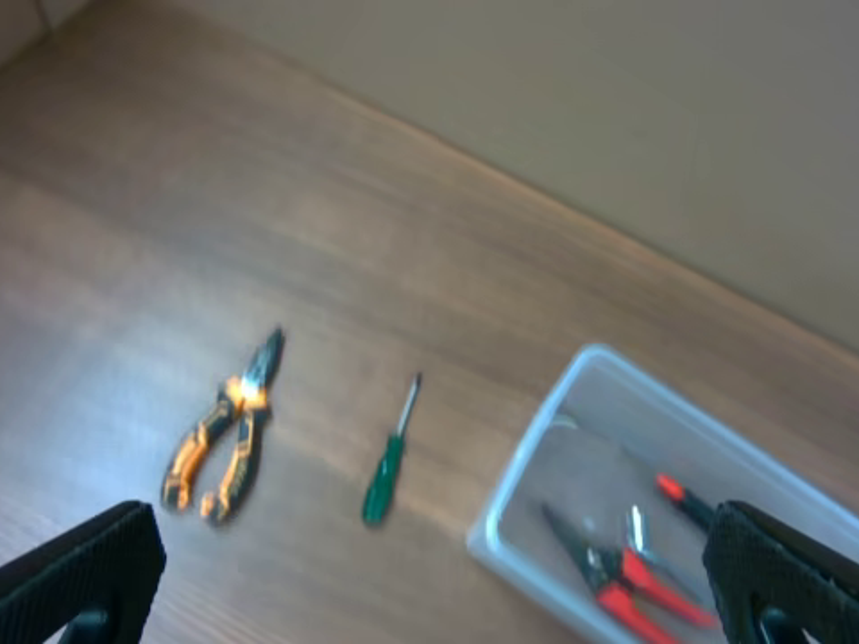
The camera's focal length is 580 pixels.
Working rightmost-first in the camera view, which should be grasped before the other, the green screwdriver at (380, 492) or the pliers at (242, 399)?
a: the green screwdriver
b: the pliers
a
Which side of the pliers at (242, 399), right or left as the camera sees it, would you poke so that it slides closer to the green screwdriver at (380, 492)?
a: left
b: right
a
